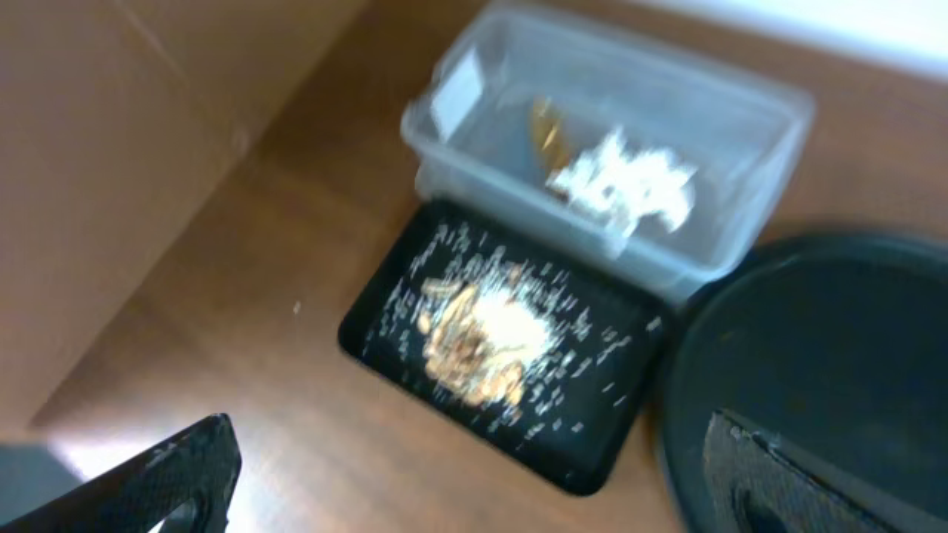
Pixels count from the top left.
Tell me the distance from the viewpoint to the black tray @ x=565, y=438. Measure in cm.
43 centimeters
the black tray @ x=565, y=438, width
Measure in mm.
189 millimeters
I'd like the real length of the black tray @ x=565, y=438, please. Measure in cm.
28 centimeters
